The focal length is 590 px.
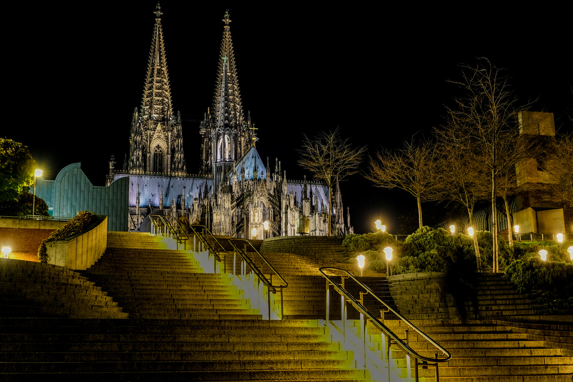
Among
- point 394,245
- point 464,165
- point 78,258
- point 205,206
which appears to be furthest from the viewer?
point 205,206

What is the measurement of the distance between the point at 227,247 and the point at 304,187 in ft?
125

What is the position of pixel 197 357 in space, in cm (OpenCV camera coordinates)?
(-135, 254, 894)

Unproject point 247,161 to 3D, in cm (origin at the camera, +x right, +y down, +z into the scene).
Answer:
(-505, -378, 7630)

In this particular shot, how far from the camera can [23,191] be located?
96.4ft

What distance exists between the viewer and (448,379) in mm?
9143

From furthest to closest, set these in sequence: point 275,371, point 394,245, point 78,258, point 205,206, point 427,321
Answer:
1. point 205,206
2. point 394,245
3. point 78,258
4. point 427,321
5. point 275,371

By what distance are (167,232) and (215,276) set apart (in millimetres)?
8455

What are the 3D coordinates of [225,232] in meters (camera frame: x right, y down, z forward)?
(-6.34, 4.32, 60.78)

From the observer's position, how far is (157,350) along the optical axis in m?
9.00

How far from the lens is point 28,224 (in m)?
20.4

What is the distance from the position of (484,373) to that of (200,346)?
4567mm

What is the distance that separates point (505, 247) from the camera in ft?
77.5

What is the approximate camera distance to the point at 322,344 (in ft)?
33.1

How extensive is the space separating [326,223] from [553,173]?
32904mm

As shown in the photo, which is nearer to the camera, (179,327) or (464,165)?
(179,327)

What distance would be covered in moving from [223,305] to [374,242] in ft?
37.8

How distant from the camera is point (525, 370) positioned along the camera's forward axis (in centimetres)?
983

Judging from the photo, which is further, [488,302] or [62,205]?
[62,205]

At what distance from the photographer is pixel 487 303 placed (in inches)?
639

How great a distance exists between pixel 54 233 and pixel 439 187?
18.4m

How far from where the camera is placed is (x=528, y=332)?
12.5 meters

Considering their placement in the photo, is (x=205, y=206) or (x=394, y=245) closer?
(x=394, y=245)
